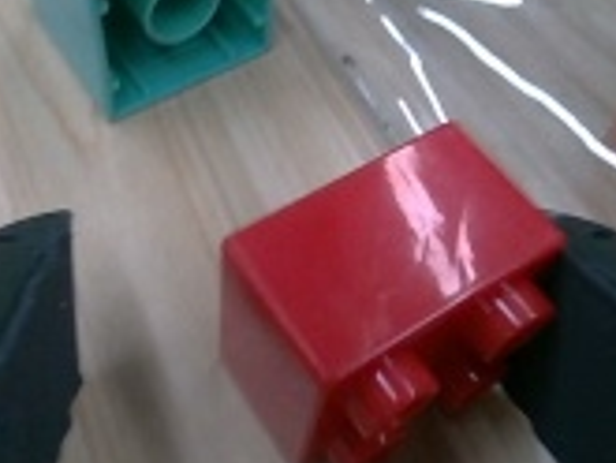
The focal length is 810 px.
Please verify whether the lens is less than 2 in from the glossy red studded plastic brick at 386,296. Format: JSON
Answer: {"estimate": false}
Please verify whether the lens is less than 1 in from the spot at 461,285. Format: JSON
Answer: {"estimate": false}
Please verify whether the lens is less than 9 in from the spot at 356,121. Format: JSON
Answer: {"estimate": true}
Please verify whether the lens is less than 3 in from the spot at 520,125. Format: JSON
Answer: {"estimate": false}
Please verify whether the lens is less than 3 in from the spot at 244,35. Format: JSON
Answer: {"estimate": false}
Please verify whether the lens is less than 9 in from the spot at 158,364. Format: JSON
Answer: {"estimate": true}
